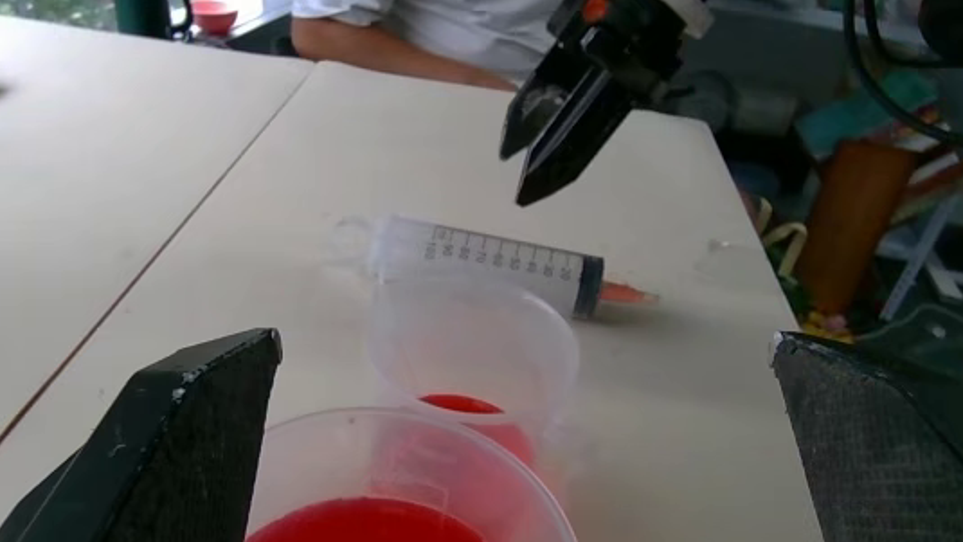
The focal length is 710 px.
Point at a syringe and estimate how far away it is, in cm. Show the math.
Position in the image: (407, 245)
Edges: (370, 244), (656, 300)
Span in the image = sqrt((656 - 370)^2 + (300 - 244)^2) = 291 px
Actual span ≈ 17.5 cm
Distance from the camera = focal length * actual span / span in the image = 710 * 17.5 / 291 = 42.7 cm
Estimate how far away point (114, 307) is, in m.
0.37
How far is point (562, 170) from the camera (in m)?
0.34
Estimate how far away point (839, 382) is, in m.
0.08
